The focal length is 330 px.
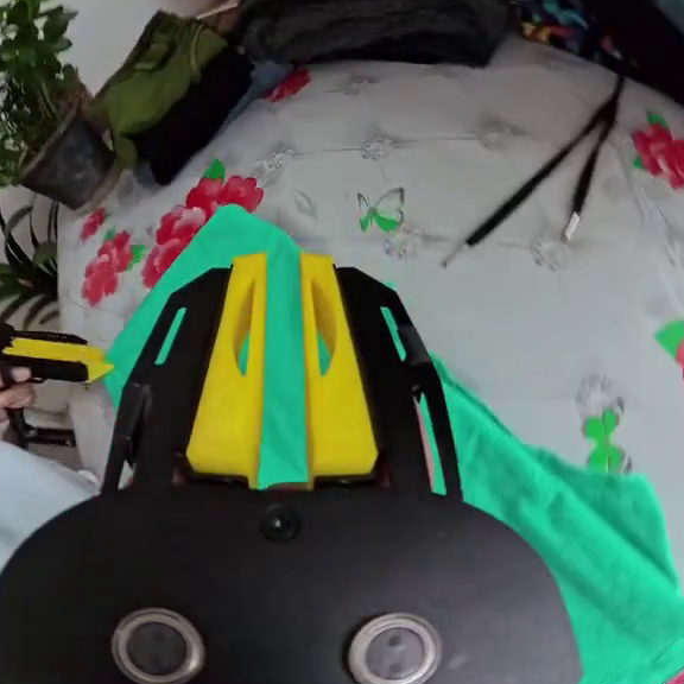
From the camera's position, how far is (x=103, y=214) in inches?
23.57

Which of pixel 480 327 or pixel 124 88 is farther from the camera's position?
pixel 124 88

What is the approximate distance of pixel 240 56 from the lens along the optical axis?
1.273 feet

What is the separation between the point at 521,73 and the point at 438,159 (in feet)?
0.663

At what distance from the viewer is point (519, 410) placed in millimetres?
266

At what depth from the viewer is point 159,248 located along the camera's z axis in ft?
1.585

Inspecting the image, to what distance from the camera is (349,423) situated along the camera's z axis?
0.241ft

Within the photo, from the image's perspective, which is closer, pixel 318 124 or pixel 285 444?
pixel 285 444

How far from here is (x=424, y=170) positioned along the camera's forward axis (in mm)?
349

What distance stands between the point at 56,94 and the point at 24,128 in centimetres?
11.2

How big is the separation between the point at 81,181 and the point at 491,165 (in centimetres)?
83.6

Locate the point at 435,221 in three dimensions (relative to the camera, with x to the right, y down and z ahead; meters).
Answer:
(0.102, -0.121, 0.331)

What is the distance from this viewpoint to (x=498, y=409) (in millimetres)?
273

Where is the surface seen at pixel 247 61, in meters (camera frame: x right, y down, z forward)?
(-0.138, -0.459, 0.402)

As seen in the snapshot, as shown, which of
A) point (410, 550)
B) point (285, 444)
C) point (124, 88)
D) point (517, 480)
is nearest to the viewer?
point (410, 550)

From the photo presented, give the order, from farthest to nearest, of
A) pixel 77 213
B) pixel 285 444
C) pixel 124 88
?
pixel 77 213
pixel 124 88
pixel 285 444

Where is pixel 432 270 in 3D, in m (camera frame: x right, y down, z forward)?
(0.091, -0.067, 0.321)

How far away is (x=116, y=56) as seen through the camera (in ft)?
2.307

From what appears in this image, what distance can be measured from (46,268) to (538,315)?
50.41 inches

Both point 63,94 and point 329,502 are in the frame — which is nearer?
point 329,502

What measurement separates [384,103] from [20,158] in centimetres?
78.3

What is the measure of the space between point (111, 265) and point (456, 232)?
60.0 cm

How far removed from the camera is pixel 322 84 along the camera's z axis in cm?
44.8
